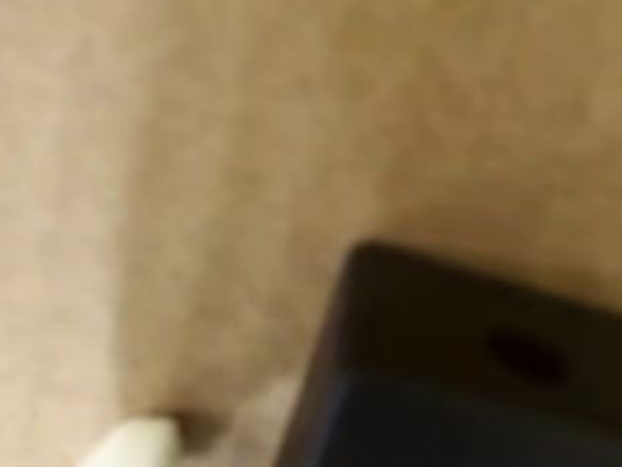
Point (x=337, y=42) lies at roughly 11.1 cm from the camera.
Seen from the camera, point (x=229, y=73) lies at a depth of 11.2 cm.
The camera sees point (x=441, y=188) at a depth of 11.6 cm.
Point (x=134, y=18) appears at a camera distance of 11.1 cm.
The estimated depth of point (x=258, y=377) from the camera is 12.4 cm.
The z-distance from the camera to point (x=87, y=223) is 11.8 cm.
Point (x=241, y=444) lies at roughly 12.7 cm from the camera.
